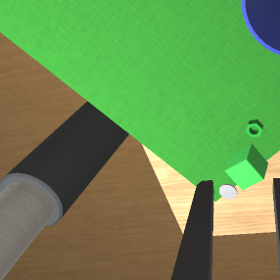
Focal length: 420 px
- For this image, is the point at column 233, row 7 less than 0.6m away from the camera? Yes or no?
- yes
- What depth does the camera see the nut at column 252, row 131 at? [m] Reply in plain English.
- Maybe 0.429m.
- Find out if the cube at column 247, row 166 is farther than 0.3m from the camera
Yes or no?
- yes
- Is the point at column 222, row 26 more remote from the camera than the point at column 218, row 128? Yes or no?
- no
- Estimate how far from the lens the point at column 115, row 23 is. [m] Reply in plain English.
- About 0.430m from the camera.
